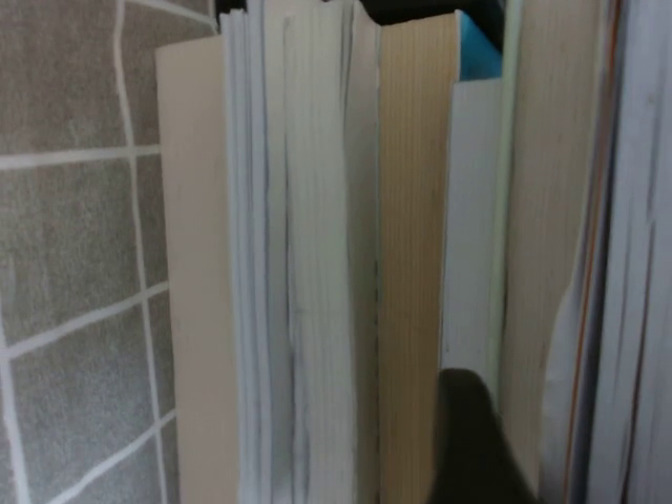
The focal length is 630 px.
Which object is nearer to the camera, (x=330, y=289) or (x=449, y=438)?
(x=449, y=438)

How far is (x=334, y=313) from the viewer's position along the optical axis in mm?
144

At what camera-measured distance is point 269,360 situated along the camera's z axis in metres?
0.15

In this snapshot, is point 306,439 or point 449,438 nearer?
point 449,438

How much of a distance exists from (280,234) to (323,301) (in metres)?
0.02

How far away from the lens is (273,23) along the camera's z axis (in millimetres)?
133

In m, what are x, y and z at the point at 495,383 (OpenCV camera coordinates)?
(0.034, 0.026, 0.131)

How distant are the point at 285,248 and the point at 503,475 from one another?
78 millimetres

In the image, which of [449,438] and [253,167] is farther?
[253,167]

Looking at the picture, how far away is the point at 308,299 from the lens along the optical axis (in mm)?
145

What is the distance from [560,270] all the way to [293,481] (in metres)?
0.08

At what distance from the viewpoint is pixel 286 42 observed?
0.438ft

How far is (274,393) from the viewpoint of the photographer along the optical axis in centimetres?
14.9

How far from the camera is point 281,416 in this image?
0.496 ft

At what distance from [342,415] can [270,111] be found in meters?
0.07

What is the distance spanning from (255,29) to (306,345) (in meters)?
0.07

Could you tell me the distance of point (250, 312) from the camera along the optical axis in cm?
14.7

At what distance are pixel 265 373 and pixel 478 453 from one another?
0.07m

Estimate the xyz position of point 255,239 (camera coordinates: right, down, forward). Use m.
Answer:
(-0.017, -0.005, 0.142)

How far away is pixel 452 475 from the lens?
7.7 centimetres

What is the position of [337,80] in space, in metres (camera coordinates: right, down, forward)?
(0.001, -0.038, 0.134)
